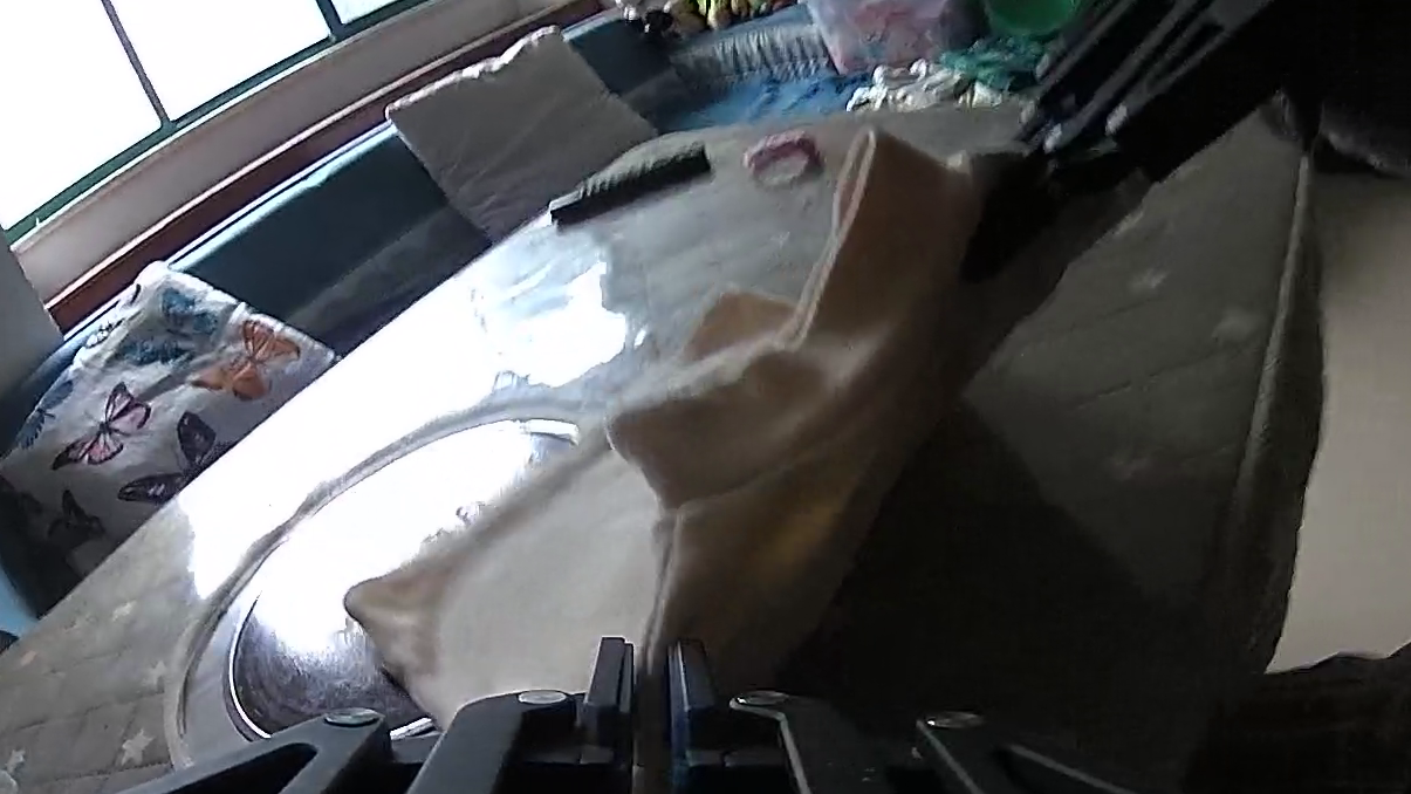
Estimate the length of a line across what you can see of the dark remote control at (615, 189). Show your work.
Real size: about 16.1 cm
Endpoints: (549, 214), (706, 156)
Apparent size = sqrt((706 - 549)^2 + (214 - 156)^2) = 167 px
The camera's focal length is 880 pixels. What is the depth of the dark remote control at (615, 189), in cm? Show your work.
Distance from the camera = focal length * real size / apparent size = 880 * 16.1 / 167 = 84.8 cm
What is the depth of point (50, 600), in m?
1.38
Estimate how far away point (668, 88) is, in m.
2.46
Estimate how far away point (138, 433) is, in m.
1.42
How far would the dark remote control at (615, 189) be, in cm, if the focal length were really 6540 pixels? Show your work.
Distance from the camera = focal length * real size / apparent size = 6540 * 16.1 / 167 = 630.5 cm
